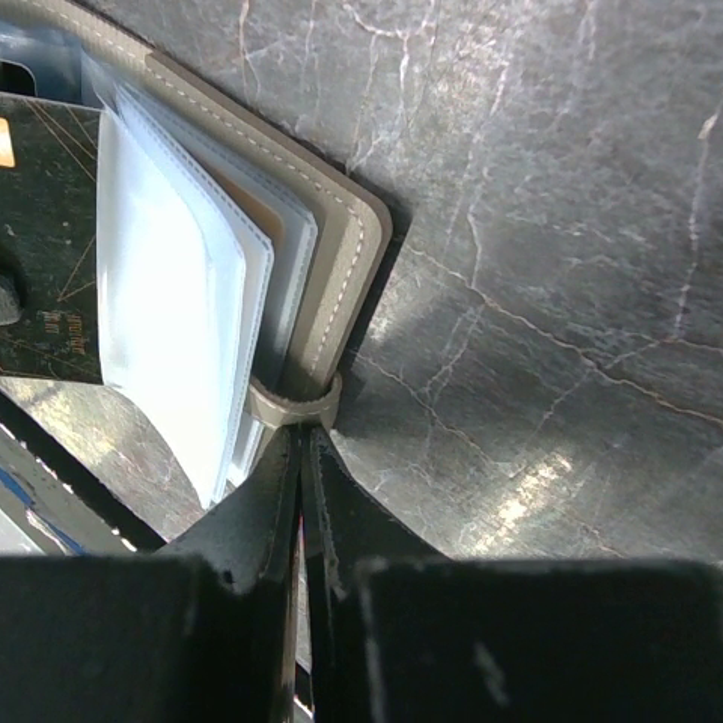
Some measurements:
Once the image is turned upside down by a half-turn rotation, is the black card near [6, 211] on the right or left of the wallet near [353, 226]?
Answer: Right.
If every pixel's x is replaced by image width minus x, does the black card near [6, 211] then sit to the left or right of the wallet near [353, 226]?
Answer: Right.
